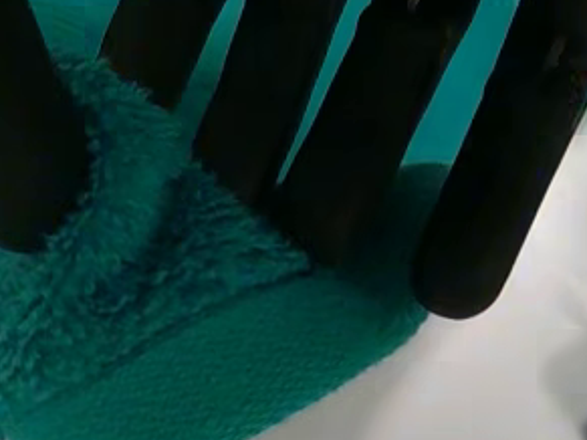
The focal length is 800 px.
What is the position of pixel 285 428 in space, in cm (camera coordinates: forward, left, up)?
(19.1, 0.2, -5.1)

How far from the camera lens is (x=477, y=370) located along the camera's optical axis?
23.0 centimetres

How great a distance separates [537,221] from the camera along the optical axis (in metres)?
0.279

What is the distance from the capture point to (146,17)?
0.134 metres

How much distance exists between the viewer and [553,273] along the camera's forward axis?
26.7 centimetres

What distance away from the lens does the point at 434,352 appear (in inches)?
8.92

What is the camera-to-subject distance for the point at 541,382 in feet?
0.777

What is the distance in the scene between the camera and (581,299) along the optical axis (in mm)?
265

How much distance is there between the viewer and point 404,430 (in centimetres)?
20.7

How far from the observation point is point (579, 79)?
12.5 cm
